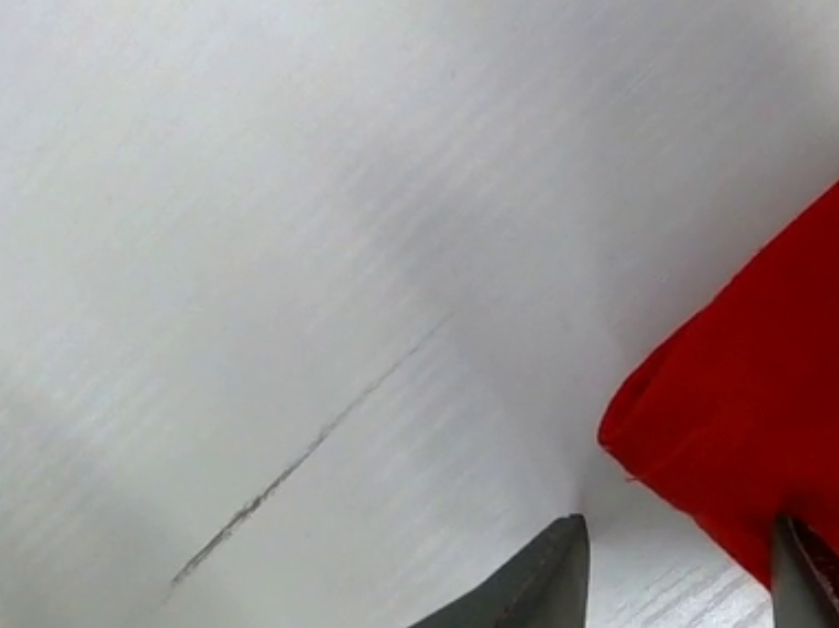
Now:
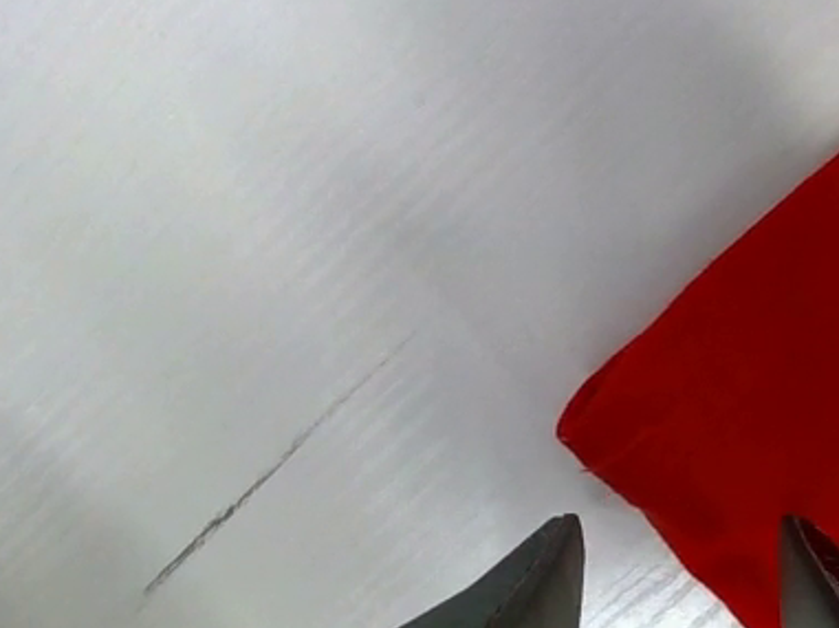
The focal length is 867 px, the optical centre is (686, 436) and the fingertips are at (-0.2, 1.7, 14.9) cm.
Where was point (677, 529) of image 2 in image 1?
[726, 534]
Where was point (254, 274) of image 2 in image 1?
[279, 257]
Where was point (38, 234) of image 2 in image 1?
[60, 216]
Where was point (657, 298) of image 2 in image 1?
[704, 285]
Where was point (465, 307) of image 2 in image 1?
[498, 294]
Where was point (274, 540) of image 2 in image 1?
[301, 533]
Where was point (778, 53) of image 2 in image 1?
[823, 31]
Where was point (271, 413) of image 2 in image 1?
[298, 401]
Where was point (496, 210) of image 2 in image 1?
[531, 191]
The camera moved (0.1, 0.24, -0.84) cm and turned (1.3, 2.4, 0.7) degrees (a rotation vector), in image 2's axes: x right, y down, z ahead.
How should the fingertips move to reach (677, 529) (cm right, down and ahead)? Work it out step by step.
Match in image 1: (726, 534)
Lens distortion: too large to triangulate
Depth by eye ≈ 15.8 cm
Right of the camera = (x − centre x) × depth / focal length = (677 − 686) × 15.8 / 867 = -0.2 cm
Down from the camera = (y − centre y) × depth / focal length = (529 − 436) × 15.8 / 867 = 1.7 cm
Offset = (right, down, depth) − fingertips = (-0.2, 1.7, 15.8) − (-0.2, 1.7, 14.9) = (0.0, 0.0, 0.9) cm
Between the fingers? maybe
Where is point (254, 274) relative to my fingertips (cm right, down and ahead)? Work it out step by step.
Match in image 1: (279, 257)
Lens distortion: small
Corrected for the turn = (279, 257) rotated by (-1.3, -2.4, -0.7) degrees = (234, 279)
Parallax in x = 234 − 254 = -20 px
Pixels from centre = 234 − 686 = -452 px
Depth = (focal length × move right − pixels from centre × move ahead) / parallax = (867 × 0.1 − (-452) × (-0.84)) / (-20) = (86.7 − 379.68) / (-20) = -292.98 / (-20) = 14.6 cm
Right of the camera = (x − centre x) × depth / focal length = (254 − 686) × 14.6 / 867 = -7.3 cm
Down from the camera = (y − centre y) × depth / focal length = (274 − 436) × 14.6 / 867 = -2.7 cm
Offset = (right, down, depth) − fingertips = (-7.3, -2.7, 14.6) − (-0.2, 1.7, 14.9) = (-7.1, -4.4, -0.3) cm
Between the fingers? no
